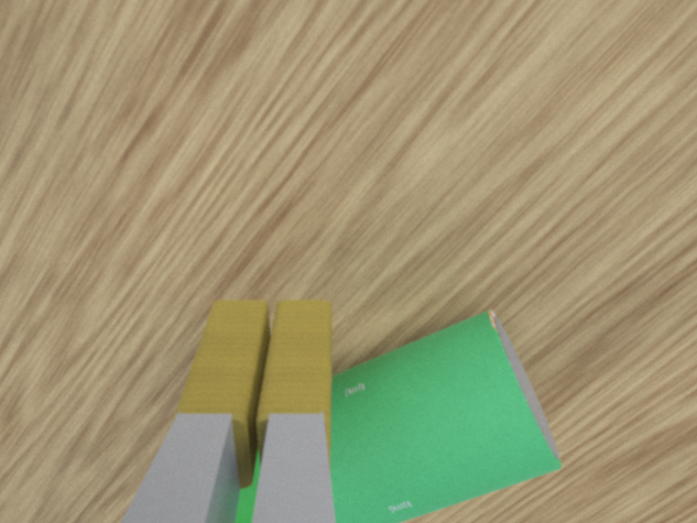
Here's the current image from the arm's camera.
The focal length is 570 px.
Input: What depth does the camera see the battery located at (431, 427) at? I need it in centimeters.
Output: 8.2 centimeters
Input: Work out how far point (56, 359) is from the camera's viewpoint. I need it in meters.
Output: 0.106 meters
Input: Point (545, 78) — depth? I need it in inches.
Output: 3.1 inches
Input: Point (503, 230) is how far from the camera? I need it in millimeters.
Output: 91 millimeters
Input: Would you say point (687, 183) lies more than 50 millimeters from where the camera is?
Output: Yes
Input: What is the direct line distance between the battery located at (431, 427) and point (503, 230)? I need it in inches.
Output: 1.3 inches
